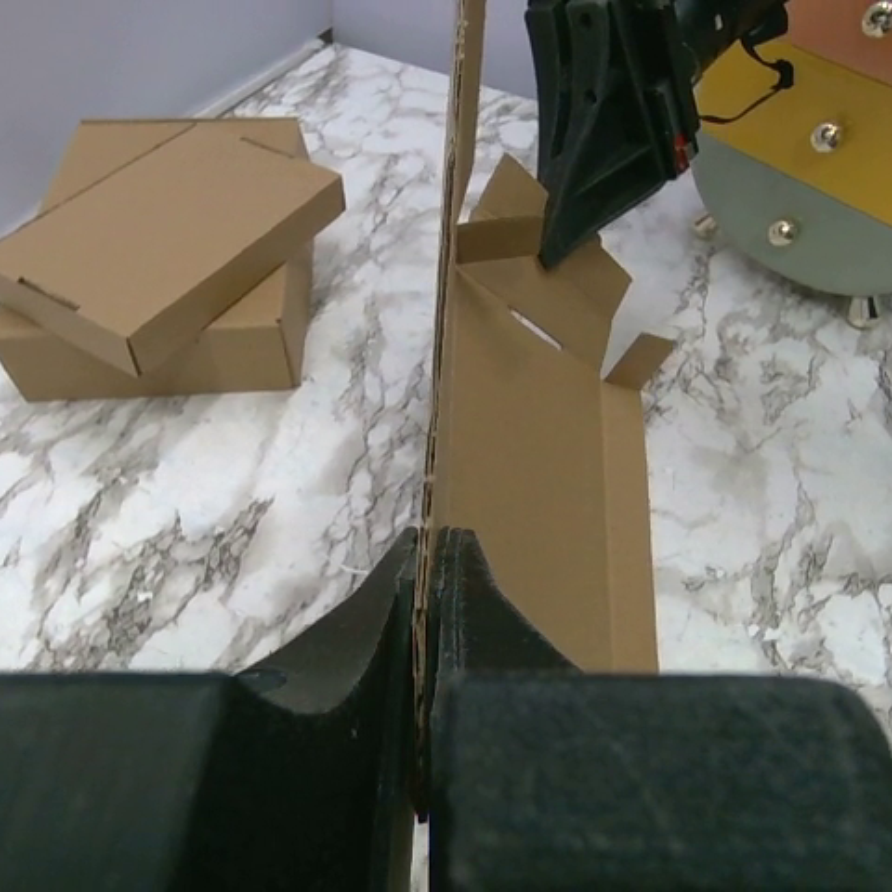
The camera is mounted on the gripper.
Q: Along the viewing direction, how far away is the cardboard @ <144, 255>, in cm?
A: 44.7
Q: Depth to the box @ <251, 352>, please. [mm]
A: 478
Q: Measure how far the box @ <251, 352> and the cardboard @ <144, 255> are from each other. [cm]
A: 8.6
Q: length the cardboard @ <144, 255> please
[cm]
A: 21.0
